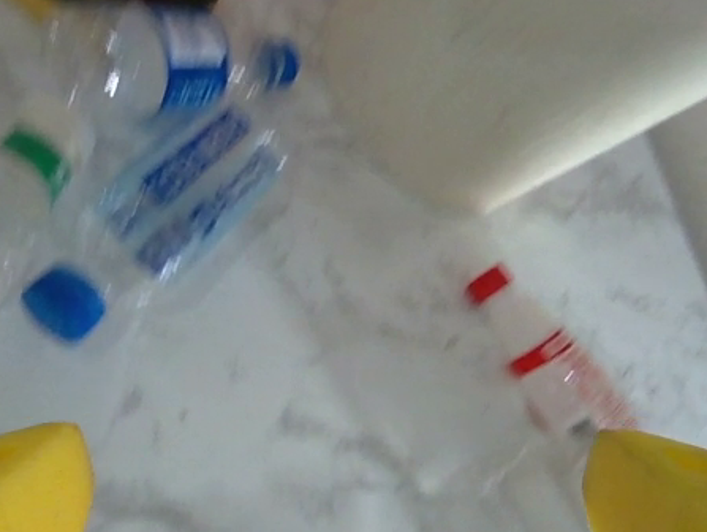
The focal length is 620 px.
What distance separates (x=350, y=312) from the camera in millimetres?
391

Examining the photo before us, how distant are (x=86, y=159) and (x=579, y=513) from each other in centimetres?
39.3

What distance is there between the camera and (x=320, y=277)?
0.388 meters

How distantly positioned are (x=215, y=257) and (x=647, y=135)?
646 mm

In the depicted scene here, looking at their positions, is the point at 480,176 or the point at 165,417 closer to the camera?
the point at 165,417

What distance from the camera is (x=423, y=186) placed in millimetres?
462

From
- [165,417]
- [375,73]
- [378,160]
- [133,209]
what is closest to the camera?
[133,209]

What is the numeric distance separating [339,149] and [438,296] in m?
0.127

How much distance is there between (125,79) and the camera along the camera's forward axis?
0.312 m

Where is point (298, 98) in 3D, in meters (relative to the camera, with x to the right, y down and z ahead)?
(-0.040, -0.119, 0.441)

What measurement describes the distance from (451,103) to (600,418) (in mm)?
230

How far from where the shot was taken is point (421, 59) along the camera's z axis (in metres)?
0.390

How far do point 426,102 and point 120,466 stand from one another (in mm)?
281

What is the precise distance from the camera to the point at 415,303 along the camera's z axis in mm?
428

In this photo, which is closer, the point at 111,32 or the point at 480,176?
the point at 111,32

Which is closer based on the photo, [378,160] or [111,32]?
[111,32]

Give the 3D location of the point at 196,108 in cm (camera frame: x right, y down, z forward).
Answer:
(-9.0, -9.0, 35.1)

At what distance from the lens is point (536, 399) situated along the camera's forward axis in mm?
434

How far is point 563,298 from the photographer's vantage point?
1.744ft

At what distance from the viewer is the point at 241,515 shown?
300 mm

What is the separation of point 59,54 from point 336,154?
19.3 cm

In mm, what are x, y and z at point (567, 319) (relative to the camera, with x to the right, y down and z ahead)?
(178, 44, 523)

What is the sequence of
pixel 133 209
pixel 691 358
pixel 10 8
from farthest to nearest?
1. pixel 691 358
2. pixel 10 8
3. pixel 133 209
